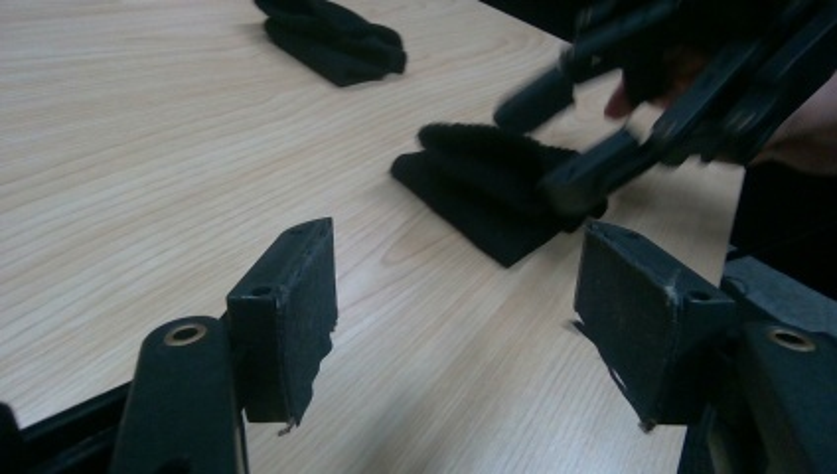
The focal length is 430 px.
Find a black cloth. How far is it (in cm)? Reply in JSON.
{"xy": [478, 170], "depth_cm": 20.1}
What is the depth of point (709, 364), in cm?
6.8
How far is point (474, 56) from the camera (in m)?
0.388
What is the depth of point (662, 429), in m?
0.154
